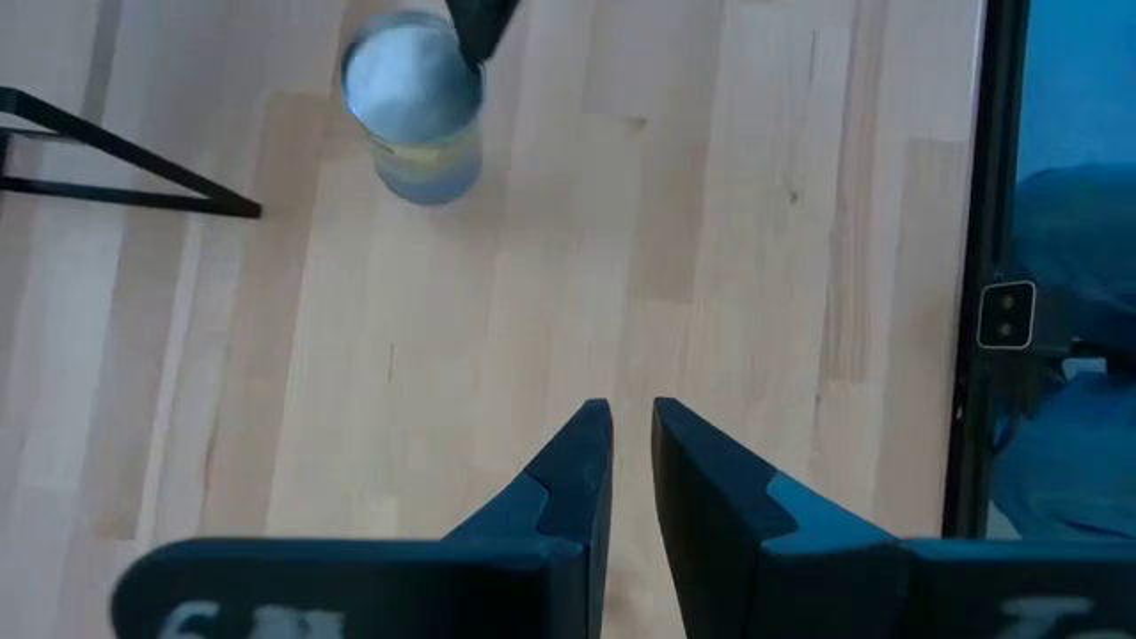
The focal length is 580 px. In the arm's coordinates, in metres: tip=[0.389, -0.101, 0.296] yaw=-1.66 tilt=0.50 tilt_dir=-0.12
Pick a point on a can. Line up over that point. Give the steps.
Can: pixel (412, 86)
Going straight down, the gripper lands at: (581, 418)
Error right in the picture: about -0.084 m
Error up in the picture: about 0.156 m
Picture right, in the arm's axes = (cos(yaw), sin(yaw)) = (cos(-1.66), sin(-1.66)) = (-0.089, -0.996)
Picture up, in the arm's axes = (-sin(yaw), cos(yaw)) = (0.996, -0.089)
Move = error right * picture right + error up * picture up = -0.084 * (-0.089, -0.996) + 0.156 * (0.996, -0.089) = (0.163, 0.070) m
Goal = tip + move = (0.389, -0.101) + (0.163, 0.070) = (0.552, -0.031) m
Distance to move = sqrt(0.163^2 + 0.070^2) = 0.177 m
Already lined up (within 0.02 m)? 0.177 >= 0.02, so no
